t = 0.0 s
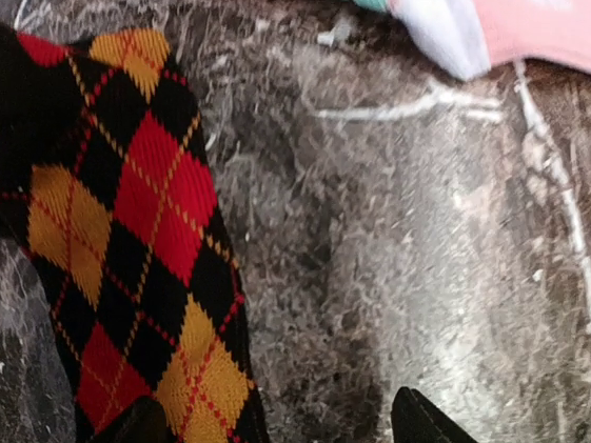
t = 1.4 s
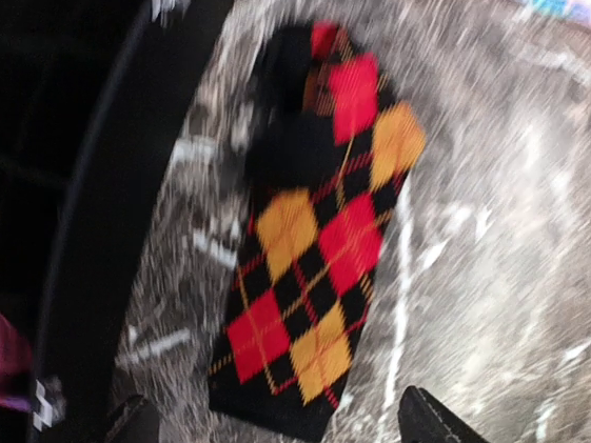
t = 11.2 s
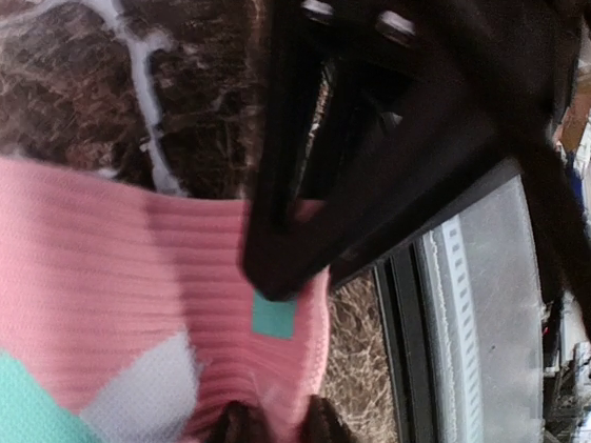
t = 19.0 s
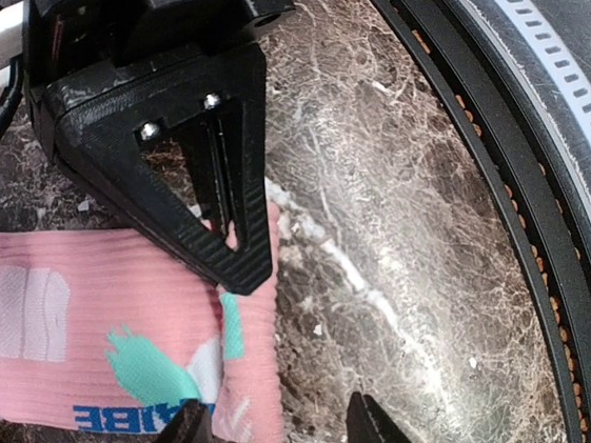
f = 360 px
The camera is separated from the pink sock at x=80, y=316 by 12.4 cm.
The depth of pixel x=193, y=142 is 12.2 cm.
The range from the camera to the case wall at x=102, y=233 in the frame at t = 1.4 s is 16.5 cm.
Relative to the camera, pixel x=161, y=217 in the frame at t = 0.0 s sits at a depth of 10.8 cm.
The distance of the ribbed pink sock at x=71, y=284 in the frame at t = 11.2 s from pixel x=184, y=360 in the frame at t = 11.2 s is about 3.6 cm.
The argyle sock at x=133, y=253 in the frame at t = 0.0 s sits 10.8 cm from the camera.
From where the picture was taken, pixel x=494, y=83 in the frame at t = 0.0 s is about 11.7 cm away.
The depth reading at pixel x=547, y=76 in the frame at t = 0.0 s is 11.6 cm.
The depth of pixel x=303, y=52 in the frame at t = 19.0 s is 16.6 cm.
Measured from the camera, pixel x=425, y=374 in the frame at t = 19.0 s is 13.5 cm away.
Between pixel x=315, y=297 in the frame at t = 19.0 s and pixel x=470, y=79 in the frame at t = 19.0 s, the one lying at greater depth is pixel x=470, y=79 in the frame at t = 19.0 s.
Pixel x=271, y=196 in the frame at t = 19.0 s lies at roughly 14.8 cm from the camera.
